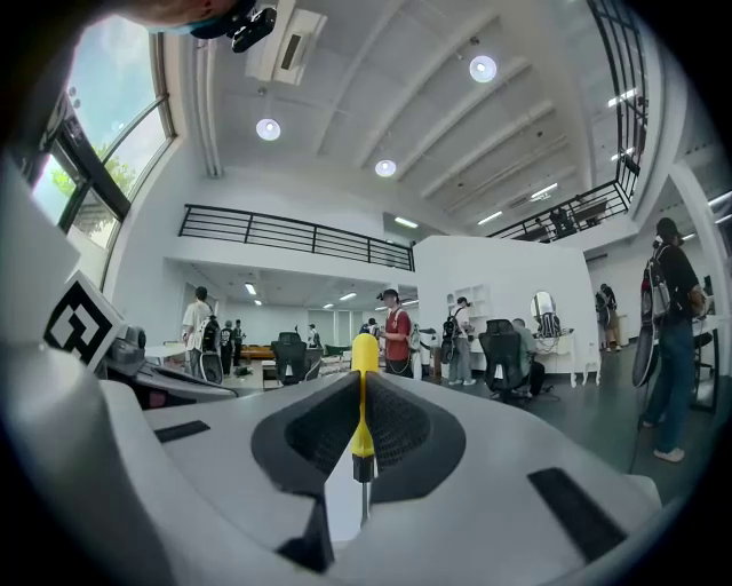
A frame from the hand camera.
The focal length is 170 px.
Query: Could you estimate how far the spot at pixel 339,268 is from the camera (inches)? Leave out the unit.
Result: 148.4
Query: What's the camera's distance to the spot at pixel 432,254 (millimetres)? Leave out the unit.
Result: 4330
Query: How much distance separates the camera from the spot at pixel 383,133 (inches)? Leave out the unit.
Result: 137.5
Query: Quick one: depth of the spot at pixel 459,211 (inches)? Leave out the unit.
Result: 248.0
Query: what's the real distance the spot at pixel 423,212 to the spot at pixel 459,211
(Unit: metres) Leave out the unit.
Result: 1.881
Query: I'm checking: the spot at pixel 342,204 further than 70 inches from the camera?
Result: Yes
